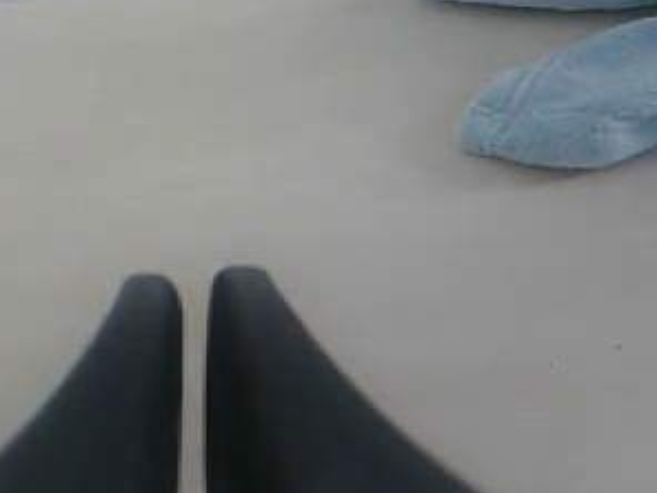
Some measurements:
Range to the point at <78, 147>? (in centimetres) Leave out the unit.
51.6
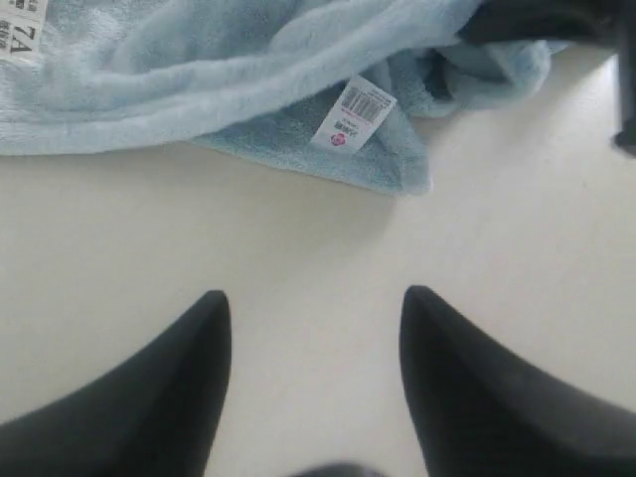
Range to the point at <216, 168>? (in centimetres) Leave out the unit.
28.0
